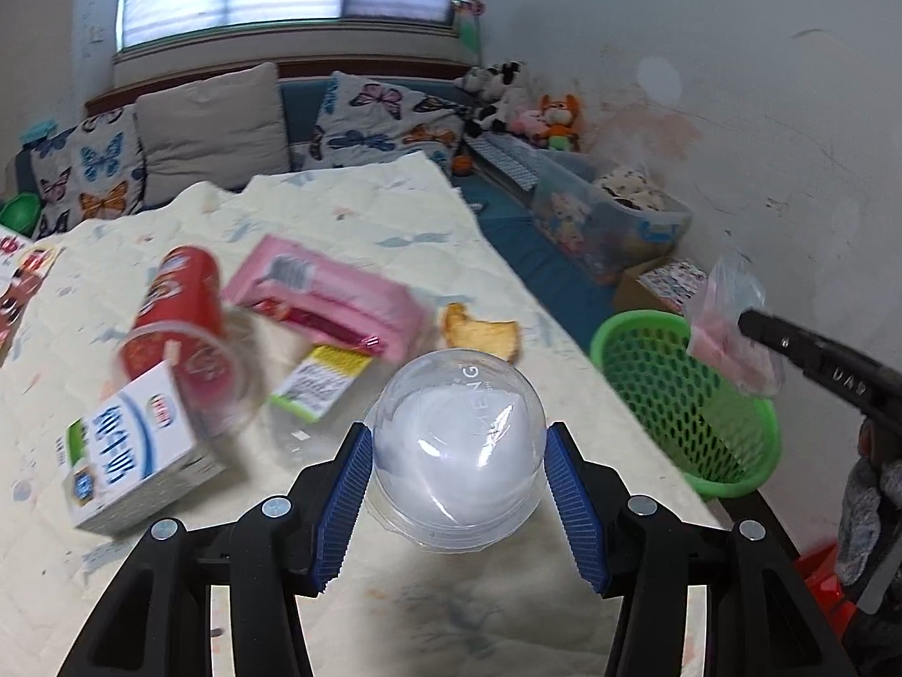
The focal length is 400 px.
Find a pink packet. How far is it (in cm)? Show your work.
Location: (347, 307)
Endpoints: (310, 339), (340, 263)
Size in the image = √((340 - 310)² + (339 - 263)²) = 82 px
Real size ≈ 5.1 cm
Distance = focal length × real size / size in the image = 400 × 5.1 / 82 = 24.9 cm
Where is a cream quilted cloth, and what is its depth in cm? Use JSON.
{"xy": [494, 638], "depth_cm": 16.4}
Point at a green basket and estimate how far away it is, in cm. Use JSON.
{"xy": [719, 435], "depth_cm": 45.0}
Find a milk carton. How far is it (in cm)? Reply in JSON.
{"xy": [132, 458], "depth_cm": 15.2}
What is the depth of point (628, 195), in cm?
95.4
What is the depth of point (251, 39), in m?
1.49
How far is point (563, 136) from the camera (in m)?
1.30
